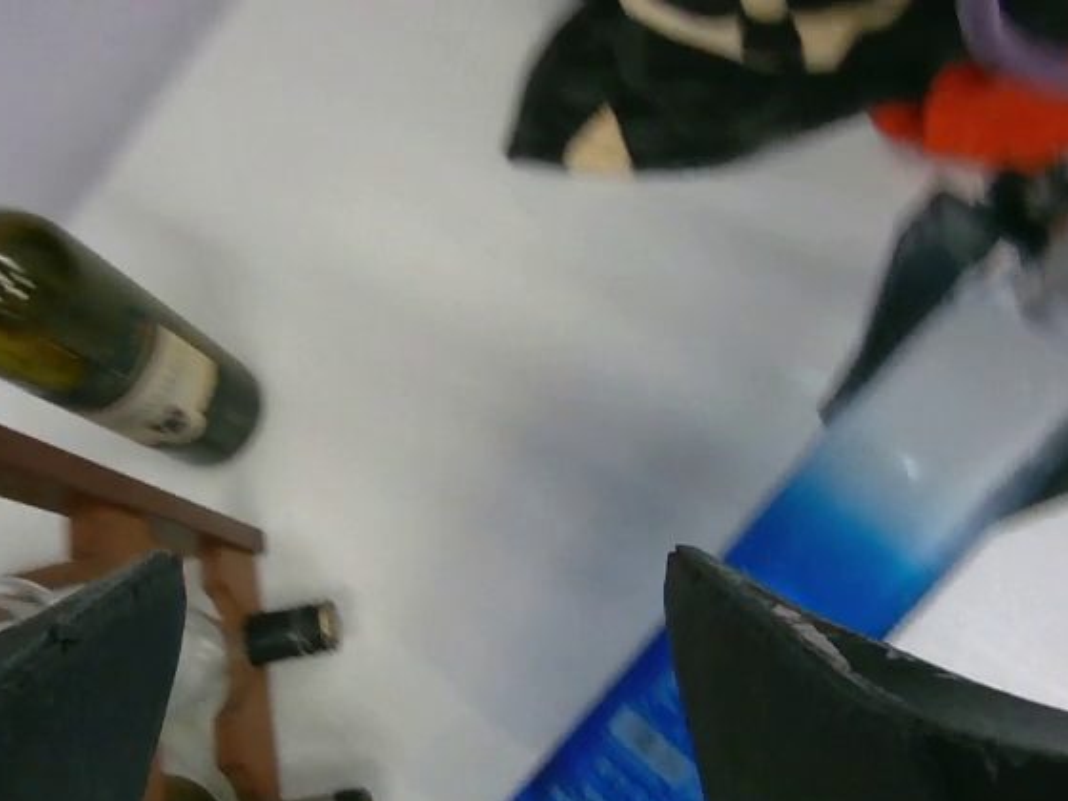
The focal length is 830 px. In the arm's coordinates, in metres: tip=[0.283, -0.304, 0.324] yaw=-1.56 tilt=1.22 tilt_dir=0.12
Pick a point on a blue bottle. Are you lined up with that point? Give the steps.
Blue bottle: at (983, 401)
Going straight down, the gripper lands at: (600, 675)
Offset right in the picture ≈ 0.145 m
Offset up in the picture ≈ 0.071 m
Picture right, in the arm's axes = (cos(yaw), sin(yaw)) = (cos(-1.56), sin(-1.56)) = (0.011, -1.000)
Picture up, in the arm's axes = (-sin(yaw), cos(yaw)) = (1.000, 0.011)
Move = offset right × picture right + offset up × picture up = 0.145 × (0.011, -1.000) + 0.071 × (1.000, 0.011) = (0.073, -0.144) m
Goal = tip + move = (0.283, -0.304) + (0.073, -0.144) = (0.356, -0.448) m
Distance to move = √(0.073² + (-0.144)²) = 0.161 m
Lined up (within 0.02 m)? 0.161 ≥ 0.02, so no
